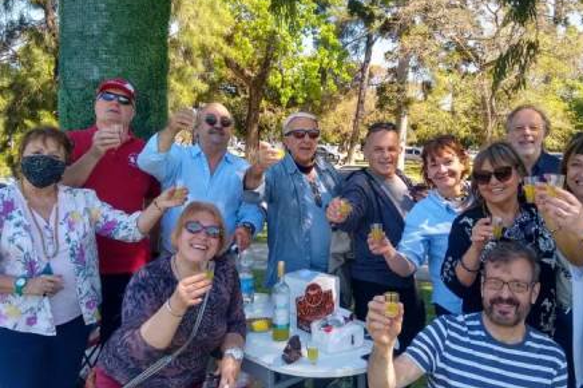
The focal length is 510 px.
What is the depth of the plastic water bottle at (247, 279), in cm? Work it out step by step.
Edge pixels: (244, 249), (249, 302)
Physical size: about 38.6 cm
Size in the image = sqrt((249 - 244)^2 + (302 - 249)^2) = 53 px
Depth = focal length * physical size / size in the image = 510 * 38.6 / 53 = 371.4 cm
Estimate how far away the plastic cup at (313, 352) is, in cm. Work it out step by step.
Edge pixels: (312, 341), (311, 363)
Physical size: about 11.9 cm
Size in the image = sqrt((312 - 311)^2 + (363 - 341)^2) = 22 px
Depth = focal length * physical size / size in the image = 510 * 11.9 / 22 = 275.9 cm
